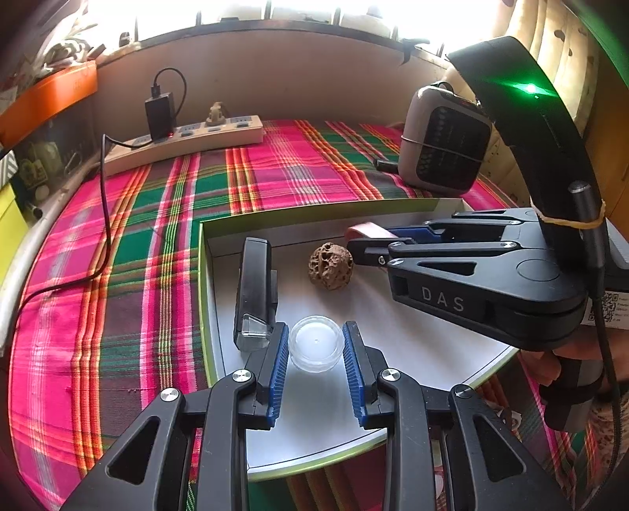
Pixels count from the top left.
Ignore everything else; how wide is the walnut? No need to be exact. 3 cm
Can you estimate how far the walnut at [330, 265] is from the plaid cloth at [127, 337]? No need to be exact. 14 cm
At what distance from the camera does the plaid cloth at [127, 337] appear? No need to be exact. 12 cm
